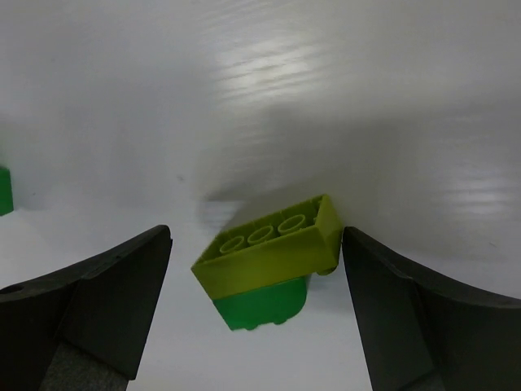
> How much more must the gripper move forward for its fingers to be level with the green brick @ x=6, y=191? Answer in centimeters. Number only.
5.0
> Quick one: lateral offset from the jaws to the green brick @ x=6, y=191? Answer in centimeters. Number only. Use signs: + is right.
-16.5
